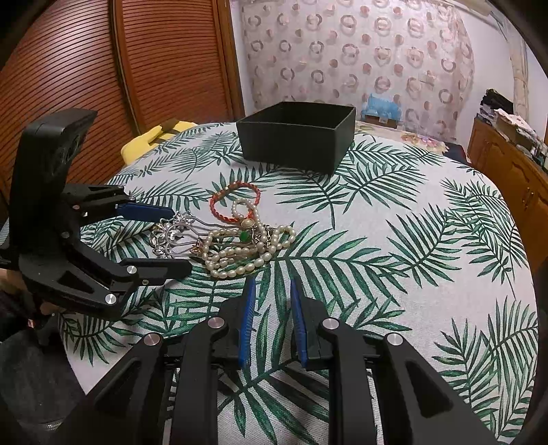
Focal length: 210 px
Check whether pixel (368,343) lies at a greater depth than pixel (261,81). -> No
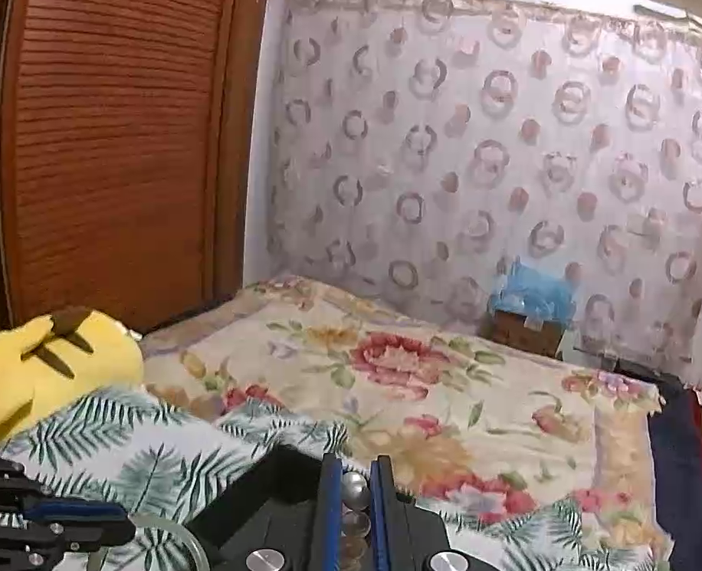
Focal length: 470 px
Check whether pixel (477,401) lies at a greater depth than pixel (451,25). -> No
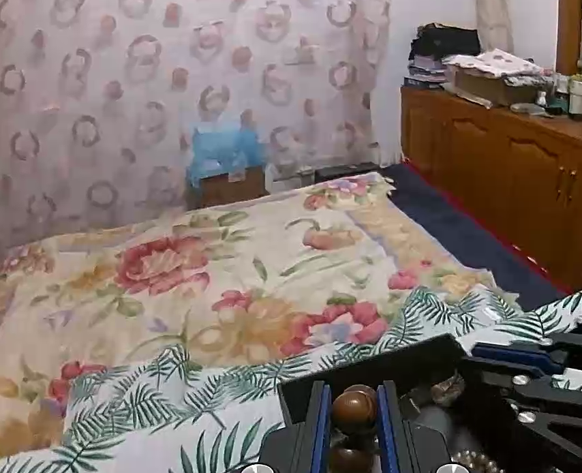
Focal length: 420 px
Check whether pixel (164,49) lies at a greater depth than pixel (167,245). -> Yes
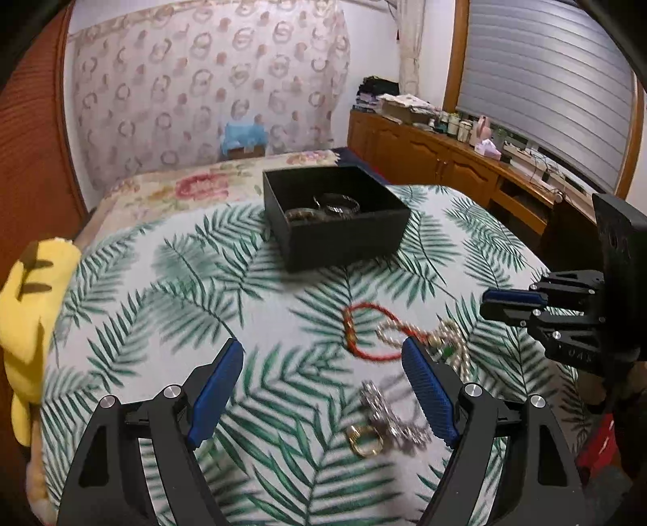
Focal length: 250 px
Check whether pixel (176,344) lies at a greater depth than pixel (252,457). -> Yes
